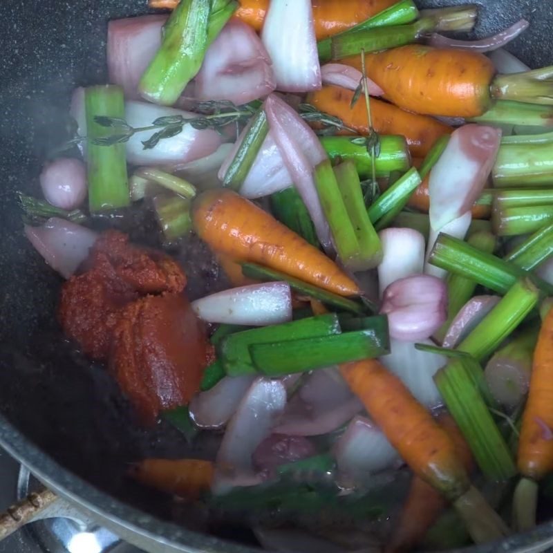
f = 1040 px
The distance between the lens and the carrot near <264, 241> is 49.6 centimetres.
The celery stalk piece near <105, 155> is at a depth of 50.9 centimetres.
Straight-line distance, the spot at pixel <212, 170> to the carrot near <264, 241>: 5.5 centimetres.
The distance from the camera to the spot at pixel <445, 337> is 47.9 centimetres.
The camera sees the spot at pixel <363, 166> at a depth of 51.6 centimetres.
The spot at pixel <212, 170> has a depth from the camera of 52.6 centimetres.
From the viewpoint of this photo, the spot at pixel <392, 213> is 50.6 centimetres away.
